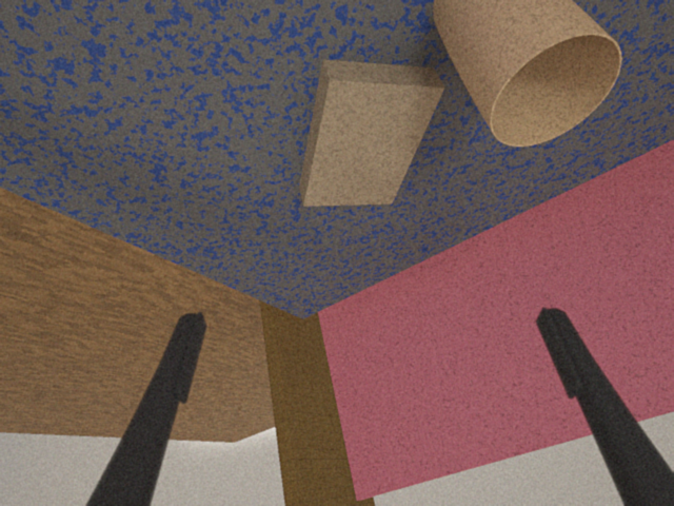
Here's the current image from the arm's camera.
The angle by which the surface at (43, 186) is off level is 0 deg.
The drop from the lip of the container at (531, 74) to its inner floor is 15 centimeters.
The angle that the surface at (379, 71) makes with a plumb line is 0 deg.
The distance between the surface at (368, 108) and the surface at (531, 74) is 16 centimeters.
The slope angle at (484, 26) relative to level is 88 deg.
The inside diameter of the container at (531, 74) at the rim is 10 centimeters.
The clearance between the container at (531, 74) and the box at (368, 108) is 3 centimeters.
